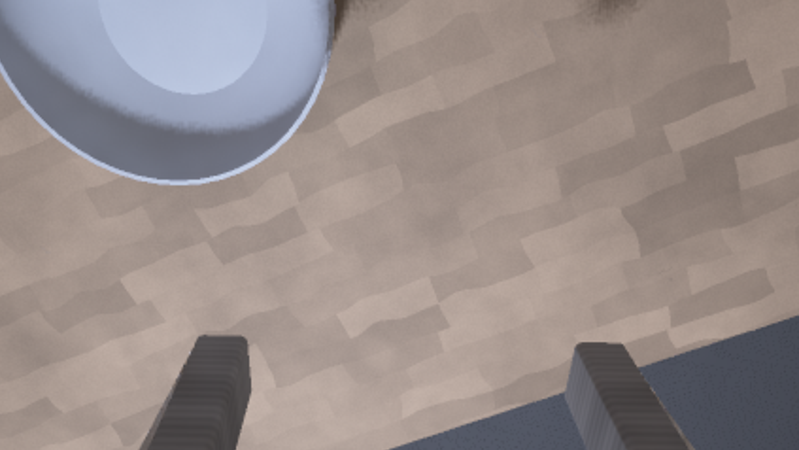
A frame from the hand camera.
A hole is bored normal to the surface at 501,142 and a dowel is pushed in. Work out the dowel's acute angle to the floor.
90°
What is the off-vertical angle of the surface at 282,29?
60°
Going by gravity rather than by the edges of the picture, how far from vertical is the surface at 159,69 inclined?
90°
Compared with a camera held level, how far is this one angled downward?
70°
